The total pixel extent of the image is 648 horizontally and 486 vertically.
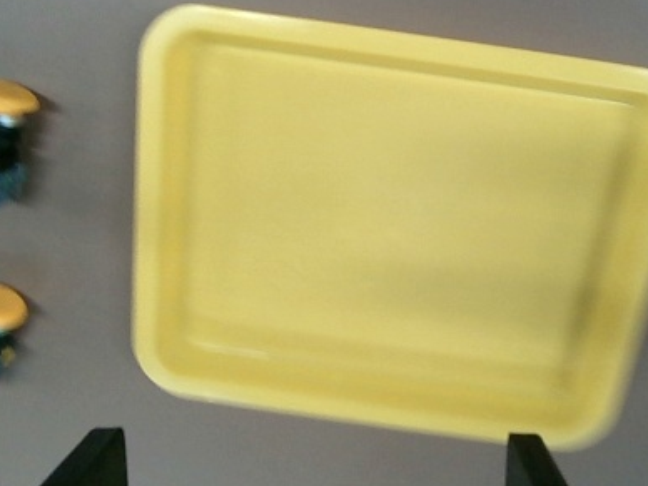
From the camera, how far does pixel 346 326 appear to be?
0.47m

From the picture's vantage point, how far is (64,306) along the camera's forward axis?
0.49 metres

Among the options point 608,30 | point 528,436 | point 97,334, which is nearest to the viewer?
point 528,436

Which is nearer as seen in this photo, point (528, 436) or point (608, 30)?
point (528, 436)

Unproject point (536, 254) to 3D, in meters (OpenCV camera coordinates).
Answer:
(0.146, 0.008, 0.435)

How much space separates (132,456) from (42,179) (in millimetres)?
232

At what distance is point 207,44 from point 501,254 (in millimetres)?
238

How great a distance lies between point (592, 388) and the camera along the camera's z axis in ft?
1.47

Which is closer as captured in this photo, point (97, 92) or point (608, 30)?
point (608, 30)

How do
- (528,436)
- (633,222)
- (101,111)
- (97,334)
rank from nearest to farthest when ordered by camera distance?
(528,436) → (633,222) → (101,111) → (97,334)

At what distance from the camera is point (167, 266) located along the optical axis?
1.484 feet

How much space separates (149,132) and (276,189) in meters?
0.09

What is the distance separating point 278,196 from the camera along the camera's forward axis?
0.44m

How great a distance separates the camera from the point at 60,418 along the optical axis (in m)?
0.53

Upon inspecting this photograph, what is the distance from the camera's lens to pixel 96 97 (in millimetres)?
433

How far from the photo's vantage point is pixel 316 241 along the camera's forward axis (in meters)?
0.45

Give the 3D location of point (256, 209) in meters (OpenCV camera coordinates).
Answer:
(-0.046, -0.023, 0.446)

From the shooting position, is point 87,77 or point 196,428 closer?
point 87,77

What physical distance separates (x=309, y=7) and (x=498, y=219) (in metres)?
0.18

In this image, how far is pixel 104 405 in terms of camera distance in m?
0.52

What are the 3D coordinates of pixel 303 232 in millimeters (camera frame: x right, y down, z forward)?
(-14, -7, 448)

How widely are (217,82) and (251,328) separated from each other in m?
0.18

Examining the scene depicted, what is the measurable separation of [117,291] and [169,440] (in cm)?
13.0
